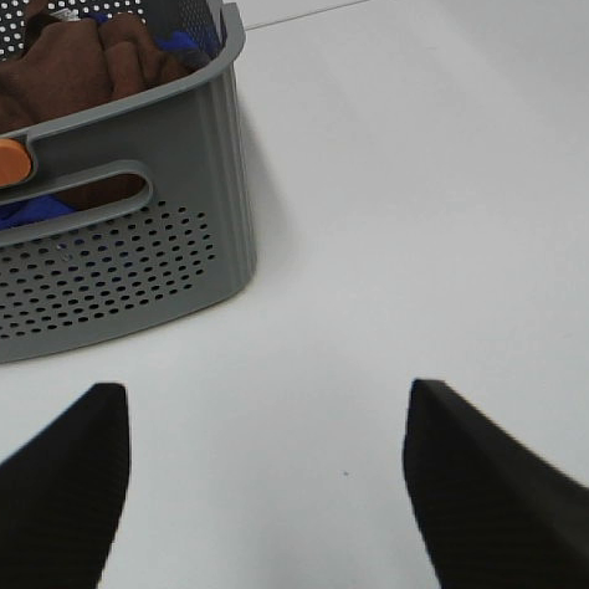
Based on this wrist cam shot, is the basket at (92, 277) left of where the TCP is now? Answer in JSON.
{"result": true}
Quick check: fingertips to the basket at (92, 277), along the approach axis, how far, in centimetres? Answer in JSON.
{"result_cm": 25.2}
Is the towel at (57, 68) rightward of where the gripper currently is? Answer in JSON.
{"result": false}
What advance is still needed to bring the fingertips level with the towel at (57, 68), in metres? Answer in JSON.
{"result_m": 0.339}
